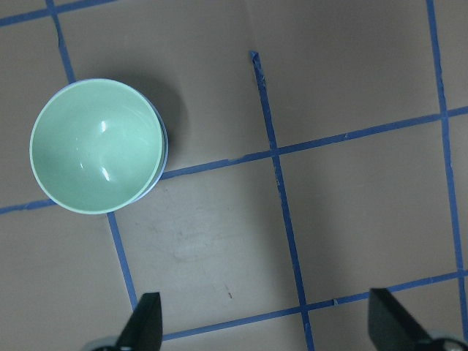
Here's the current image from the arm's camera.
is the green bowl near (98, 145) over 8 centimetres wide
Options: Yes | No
Yes
